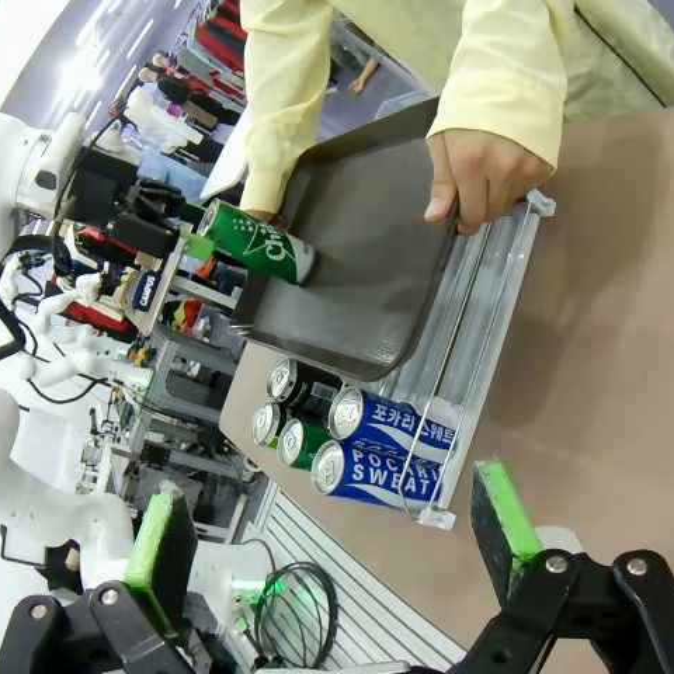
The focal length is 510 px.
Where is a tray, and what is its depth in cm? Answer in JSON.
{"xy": [355, 202], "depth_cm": 58.6}
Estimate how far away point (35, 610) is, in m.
0.08
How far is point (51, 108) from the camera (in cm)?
357.4
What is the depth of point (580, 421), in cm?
43.3
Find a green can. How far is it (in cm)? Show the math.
Position in the image: (302, 438)
Endpoints: (295, 466), (309, 424)
Size in the image = √((309 − 295)² + (466 − 424)²) = 44 px
Actual size ≈ 4.8 cm
Distance from the camera = focal length × actual size / size in the image = 510 × 4.8 / 44 = 55.6 cm
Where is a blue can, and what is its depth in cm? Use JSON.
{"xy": [368, 420], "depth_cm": 45.8}
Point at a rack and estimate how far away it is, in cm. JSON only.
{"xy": [445, 379], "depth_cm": 58.0}
